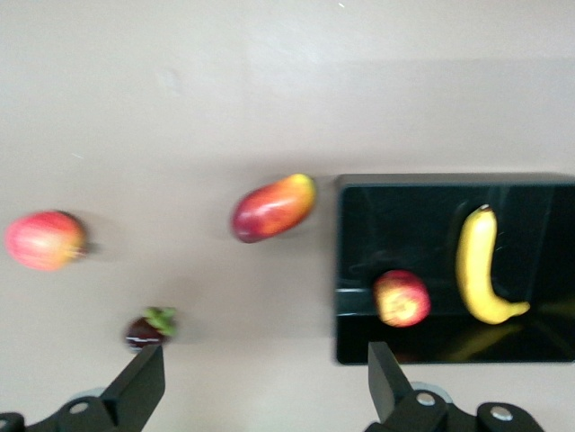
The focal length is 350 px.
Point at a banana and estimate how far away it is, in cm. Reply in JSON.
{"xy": [491, 310], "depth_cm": 49.3}
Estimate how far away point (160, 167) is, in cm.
46.6
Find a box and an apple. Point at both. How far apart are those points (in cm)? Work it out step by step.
Box: at (400, 220), depth ≈ 49.0 cm
Apple: at (400, 292), depth ≈ 45.9 cm
Offset in the image plane ≈ 9.5 cm
Depth offset = 49.0 − 45.9 = 3.1 cm
Straight-line distance = √(offset in the image plane² + depth offset²) = √(9.5² + 3.1²) = 10.0 cm
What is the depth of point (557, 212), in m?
0.470
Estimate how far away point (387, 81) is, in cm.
43.1
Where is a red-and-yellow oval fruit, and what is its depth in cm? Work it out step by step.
Location: (270, 211)
Edges: (232, 227), (314, 191)
Apparent size = √((314 − 232)² + (227 − 191)²) = 90 px
Actual size ≈ 11.4 cm
Depth = focal length × actual size / apparent size = 350 × 11.4 / 90 = 44.3 cm
